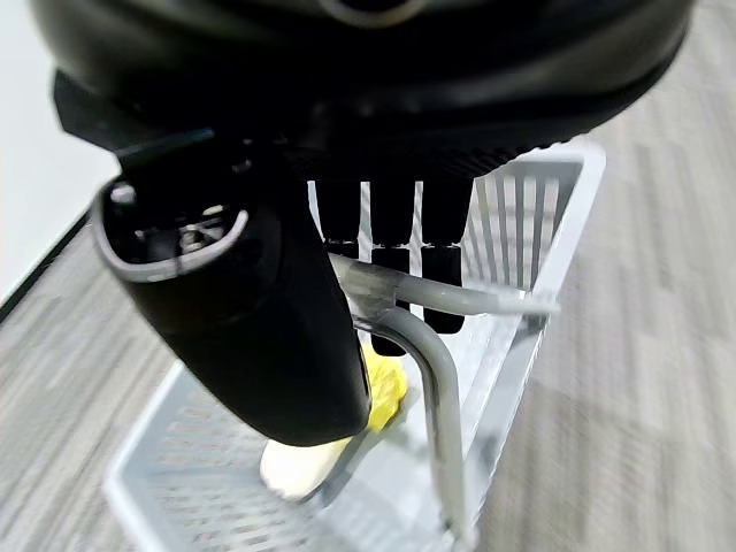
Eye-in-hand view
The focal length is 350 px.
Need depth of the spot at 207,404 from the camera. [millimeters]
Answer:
Around 337 millimeters.
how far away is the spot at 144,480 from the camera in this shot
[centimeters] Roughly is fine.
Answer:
About 30 centimeters from the camera.
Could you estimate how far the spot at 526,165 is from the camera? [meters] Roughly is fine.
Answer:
Estimated at 0.29 meters.
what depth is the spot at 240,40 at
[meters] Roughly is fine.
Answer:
The camera is 0.04 meters from the spot at 240,40.
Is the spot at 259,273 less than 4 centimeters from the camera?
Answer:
no
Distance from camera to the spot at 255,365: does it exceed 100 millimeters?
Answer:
no
